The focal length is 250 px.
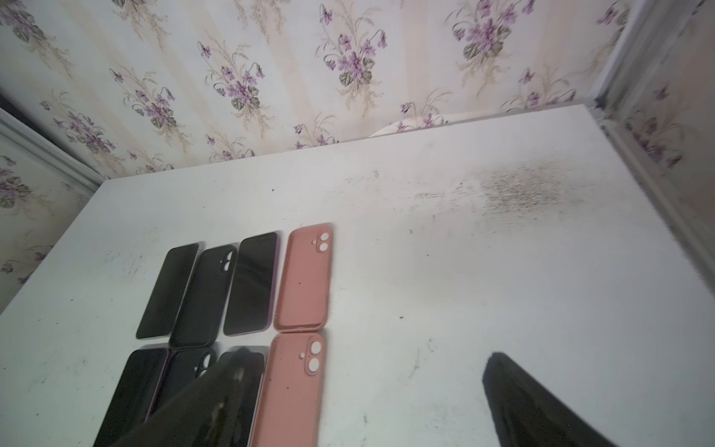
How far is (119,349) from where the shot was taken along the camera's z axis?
1.269 ft

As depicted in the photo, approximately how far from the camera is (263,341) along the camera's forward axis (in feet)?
1.11

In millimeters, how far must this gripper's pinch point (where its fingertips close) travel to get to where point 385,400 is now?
222

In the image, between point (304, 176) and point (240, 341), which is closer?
point (240, 341)

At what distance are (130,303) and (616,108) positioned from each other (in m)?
0.90

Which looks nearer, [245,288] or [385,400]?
[385,400]

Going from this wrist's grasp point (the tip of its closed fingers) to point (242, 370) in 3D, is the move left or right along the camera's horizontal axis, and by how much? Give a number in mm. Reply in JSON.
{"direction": "left", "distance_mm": 45}

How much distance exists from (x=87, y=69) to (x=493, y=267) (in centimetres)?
81.0

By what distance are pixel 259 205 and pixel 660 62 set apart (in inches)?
26.55

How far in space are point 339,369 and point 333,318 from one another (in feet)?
0.19

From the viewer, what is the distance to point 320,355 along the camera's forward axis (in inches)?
12.08

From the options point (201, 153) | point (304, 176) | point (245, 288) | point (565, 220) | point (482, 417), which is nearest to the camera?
point (482, 417)

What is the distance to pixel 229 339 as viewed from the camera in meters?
0.35

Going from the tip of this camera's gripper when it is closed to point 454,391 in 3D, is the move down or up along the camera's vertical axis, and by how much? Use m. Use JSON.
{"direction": "down", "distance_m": 0.116}

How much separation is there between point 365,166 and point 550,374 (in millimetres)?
371

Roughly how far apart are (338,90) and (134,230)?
1.677 ft

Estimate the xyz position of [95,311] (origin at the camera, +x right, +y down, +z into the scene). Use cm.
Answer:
(-46.9, 14.9, 44.0)

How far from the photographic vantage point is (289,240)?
0.41m

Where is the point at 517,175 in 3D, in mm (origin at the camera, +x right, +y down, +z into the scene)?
(235, -65, 381)

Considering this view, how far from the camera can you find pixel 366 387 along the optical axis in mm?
283

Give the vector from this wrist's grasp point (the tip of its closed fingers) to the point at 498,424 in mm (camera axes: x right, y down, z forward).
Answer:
(47, 14, -9)

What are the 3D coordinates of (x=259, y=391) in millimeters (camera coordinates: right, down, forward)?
(-124, 192, 301)

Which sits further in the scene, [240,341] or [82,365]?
[82,365]

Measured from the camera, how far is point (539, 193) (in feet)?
1.17

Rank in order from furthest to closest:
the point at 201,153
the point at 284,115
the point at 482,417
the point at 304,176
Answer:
the point at 201,153 → the point at 284,115 → the point at 304,176 → the point at 482,417

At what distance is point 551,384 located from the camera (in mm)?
246

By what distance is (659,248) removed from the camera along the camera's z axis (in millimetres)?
285
